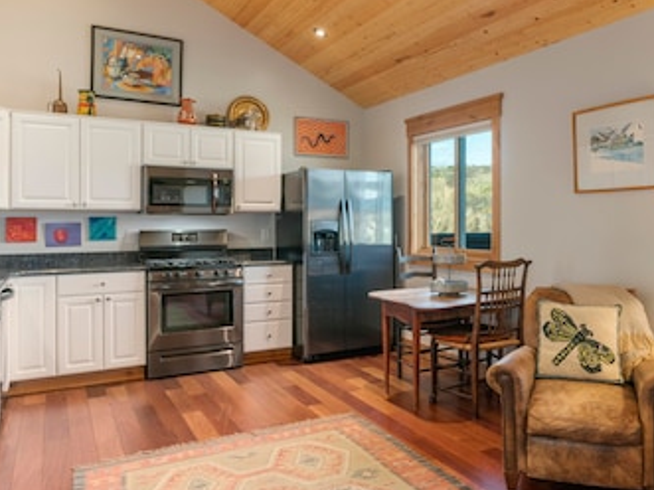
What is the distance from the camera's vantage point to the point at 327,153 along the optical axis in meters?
6.13

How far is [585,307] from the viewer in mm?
2806

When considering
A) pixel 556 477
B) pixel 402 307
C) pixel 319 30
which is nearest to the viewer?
pixel 556 477

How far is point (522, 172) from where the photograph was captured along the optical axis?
4.03 m

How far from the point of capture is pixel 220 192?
5.30 meters

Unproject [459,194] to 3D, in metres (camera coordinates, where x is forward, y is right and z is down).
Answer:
(4.91, 1.22, -0.46)

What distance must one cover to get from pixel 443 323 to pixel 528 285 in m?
0.70

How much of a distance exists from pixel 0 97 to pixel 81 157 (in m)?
0.80

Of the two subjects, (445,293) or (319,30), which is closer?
(445,293)

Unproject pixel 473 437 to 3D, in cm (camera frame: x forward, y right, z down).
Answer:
(324, 88, 114)

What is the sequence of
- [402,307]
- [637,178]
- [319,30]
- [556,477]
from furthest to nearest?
1. [319,30]
2. [402,307]
3. [637,178]
4. [556,477]

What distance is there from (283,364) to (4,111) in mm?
2961

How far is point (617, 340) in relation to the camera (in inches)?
104

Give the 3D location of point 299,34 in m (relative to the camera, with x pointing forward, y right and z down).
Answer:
(5.27, -0.22, -1.97)

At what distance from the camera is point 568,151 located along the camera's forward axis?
141 inches

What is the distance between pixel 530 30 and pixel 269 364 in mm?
3589

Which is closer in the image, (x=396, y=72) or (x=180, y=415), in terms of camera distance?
(x=180, y=415)

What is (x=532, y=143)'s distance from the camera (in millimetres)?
3910

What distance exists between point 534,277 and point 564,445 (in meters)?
1.76

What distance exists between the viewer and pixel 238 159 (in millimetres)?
5393

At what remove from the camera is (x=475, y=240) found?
186 inches

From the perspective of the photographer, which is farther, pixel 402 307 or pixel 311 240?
pixel 311 240

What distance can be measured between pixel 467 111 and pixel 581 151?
4.29ft
